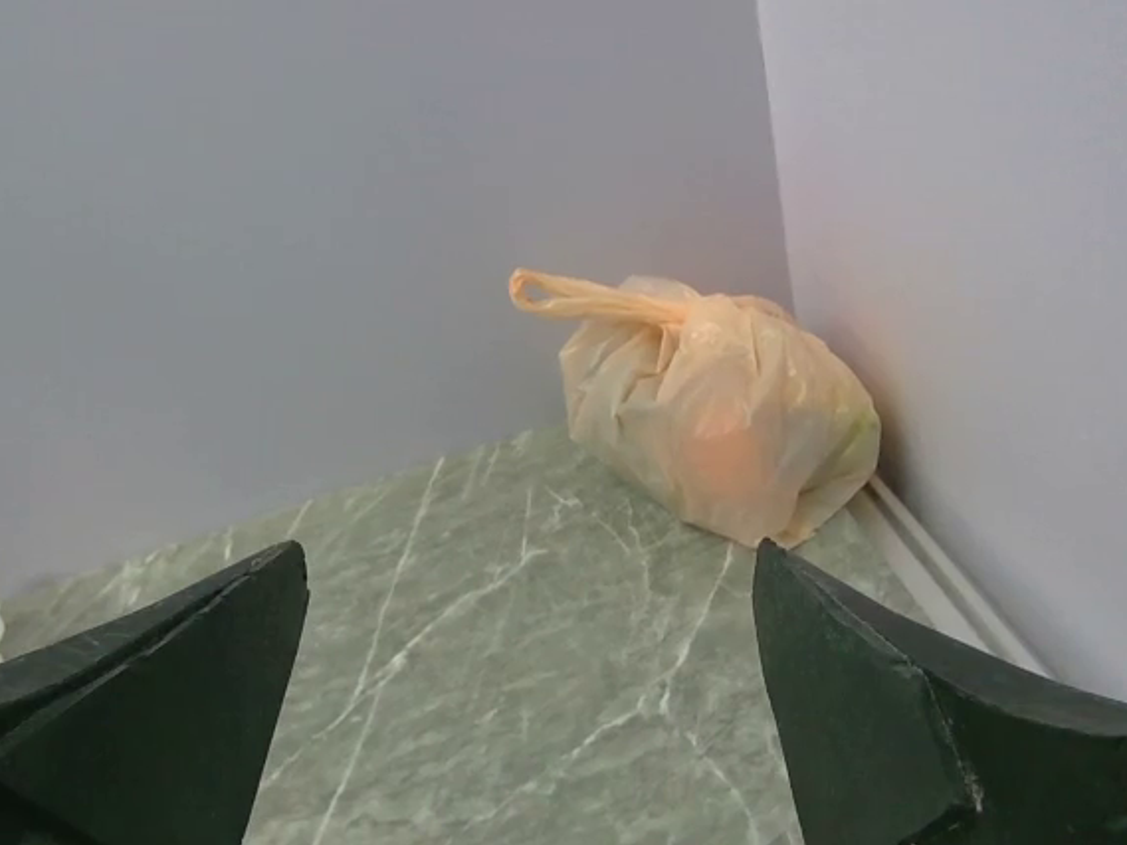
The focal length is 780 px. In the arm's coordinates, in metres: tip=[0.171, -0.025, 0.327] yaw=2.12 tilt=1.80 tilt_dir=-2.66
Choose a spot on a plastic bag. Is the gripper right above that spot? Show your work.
Plastic bag: at (710, 400)
Spot straight below the gripper: below the image
Error right in the image ≈ 0.055 m
Error up in the image ≈ 0.378 m
Image right, in the arm's axes = (cos(yaw), sin(yaw)) = (cos(2.12), sin(2.12)) = (-0.522, 0.853)
Image up, in the arm's axes = (-sin(yaw), cos(yaw)) = (-0.853, -0.522)
Move = error right × image right + error up × image up = 0.055 × (-0.522, 0.853) + 0.378 × (-0.853, -0.522) = (-0.351, -0.150) m
Goal = tip + move = (0.171, -0.025) + (-0.351, -0.150) = (-0.180, -0.175) m
Distance to move = √((-0.351)² + (-0.150)²) = 0.382 m
Lined up (within 0.02 m)? 0.382 ≥ 0.02, so no
